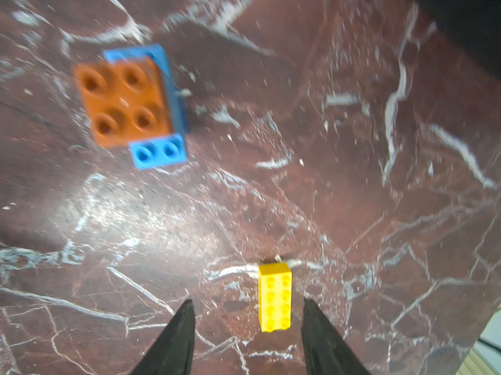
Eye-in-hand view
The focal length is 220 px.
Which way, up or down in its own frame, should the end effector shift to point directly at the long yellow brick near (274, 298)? Down.
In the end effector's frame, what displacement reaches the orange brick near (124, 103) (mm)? Left: 55 millimetres, up: 77 millimetres, forward: 36 millimetres.
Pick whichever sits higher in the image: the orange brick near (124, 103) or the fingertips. The orange brick near (124, 103).
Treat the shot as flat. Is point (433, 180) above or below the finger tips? Above.
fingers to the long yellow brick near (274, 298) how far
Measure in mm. 143 millimetres.
